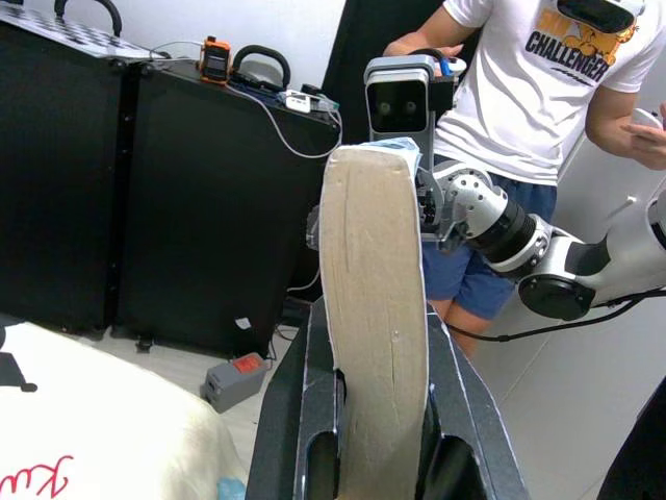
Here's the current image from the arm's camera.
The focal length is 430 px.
viewer distance to the point at <502, 151>: 40 in.
viewer distance to the white T-shirt seen at <541, 73>: 38 in.
viewer distance to the point at <99, 293>: 43 in.
viewer distance to the point at <353, 189>: 3 in.
viewer distance to the point at <459, 152>: 41 in.
